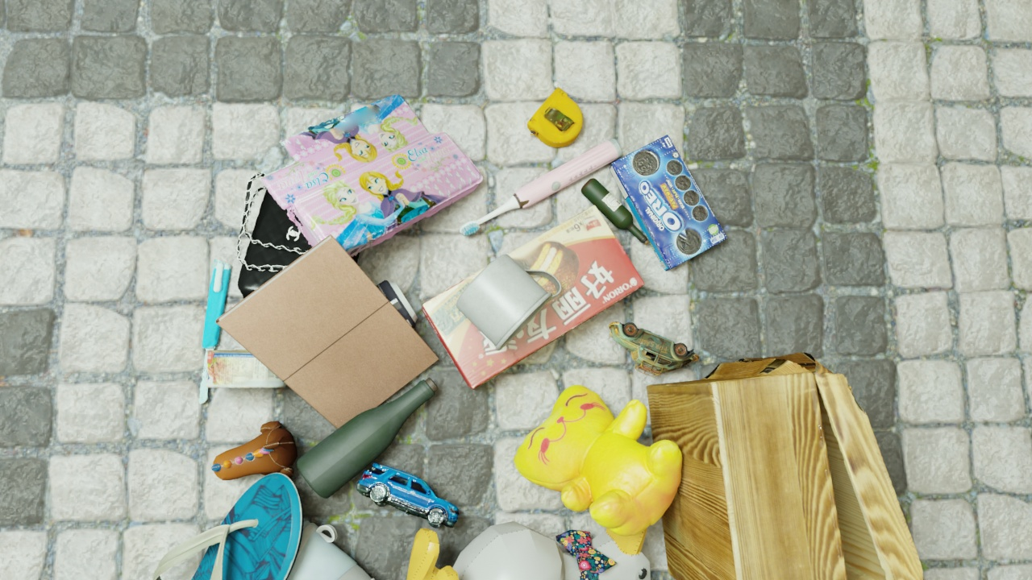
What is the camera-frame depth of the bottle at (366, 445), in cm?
83.8
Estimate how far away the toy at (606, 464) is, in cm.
79.9
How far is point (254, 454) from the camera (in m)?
0.769
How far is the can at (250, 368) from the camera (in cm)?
82.2
